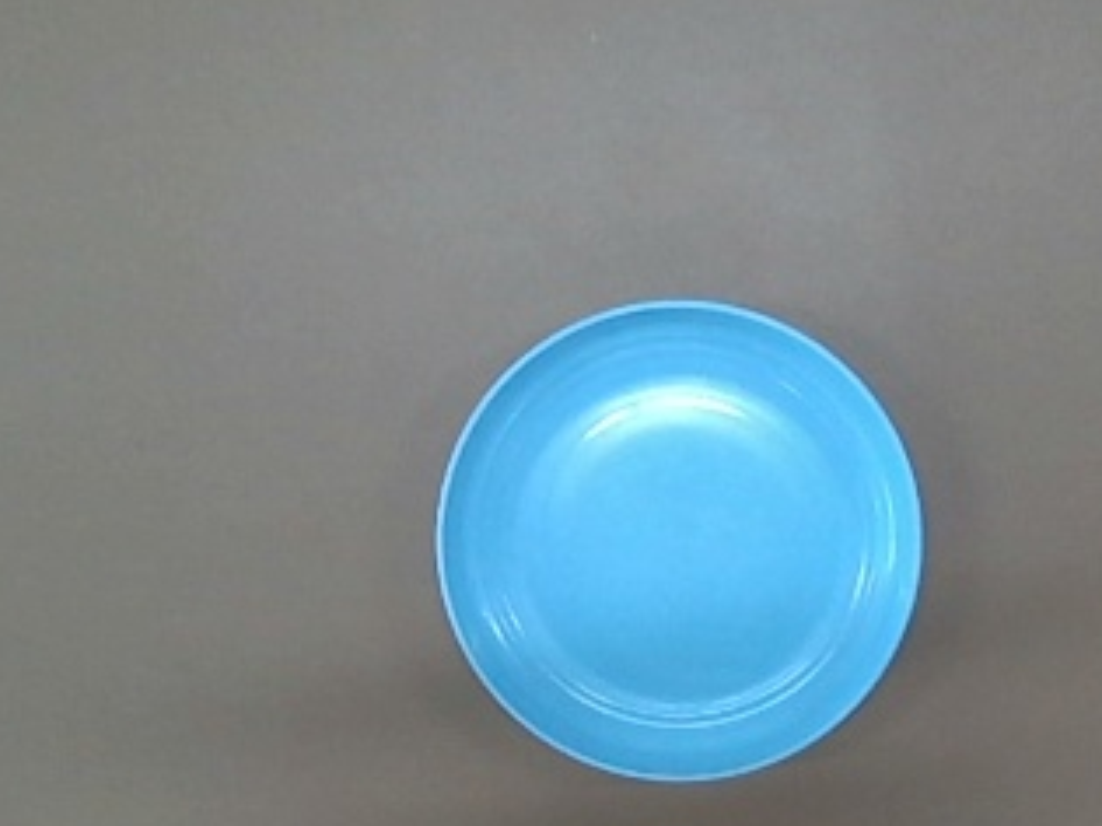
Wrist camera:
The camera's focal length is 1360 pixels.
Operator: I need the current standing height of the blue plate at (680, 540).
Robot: 21 millimeters
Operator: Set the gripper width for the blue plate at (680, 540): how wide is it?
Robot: 196 millimeters
